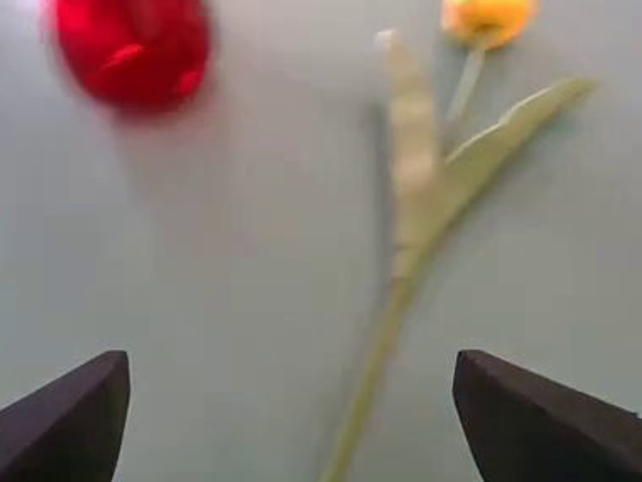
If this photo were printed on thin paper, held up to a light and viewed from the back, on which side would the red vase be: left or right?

right

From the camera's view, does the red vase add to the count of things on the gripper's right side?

no

